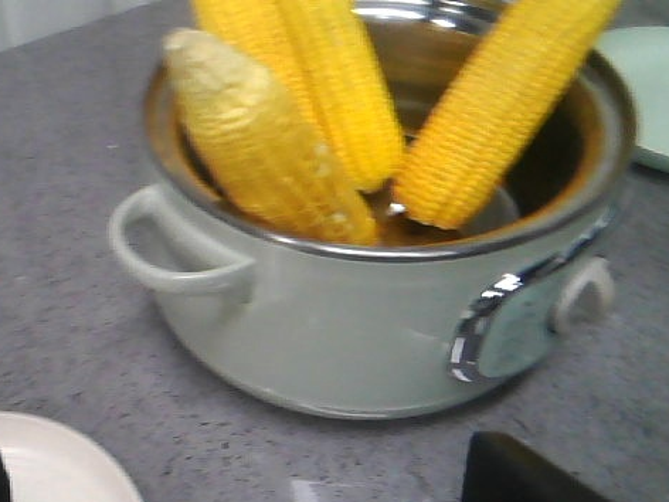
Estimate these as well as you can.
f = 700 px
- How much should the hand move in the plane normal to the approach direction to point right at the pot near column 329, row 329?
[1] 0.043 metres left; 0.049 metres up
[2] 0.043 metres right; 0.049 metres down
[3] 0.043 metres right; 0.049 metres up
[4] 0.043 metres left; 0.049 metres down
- 2
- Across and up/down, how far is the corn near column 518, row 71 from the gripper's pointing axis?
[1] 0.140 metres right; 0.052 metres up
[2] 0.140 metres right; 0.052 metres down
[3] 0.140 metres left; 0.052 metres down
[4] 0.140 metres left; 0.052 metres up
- 1
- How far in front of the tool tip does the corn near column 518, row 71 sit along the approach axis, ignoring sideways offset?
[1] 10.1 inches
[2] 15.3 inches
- 1
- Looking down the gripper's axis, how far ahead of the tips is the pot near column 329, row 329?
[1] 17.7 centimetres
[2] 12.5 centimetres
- 1
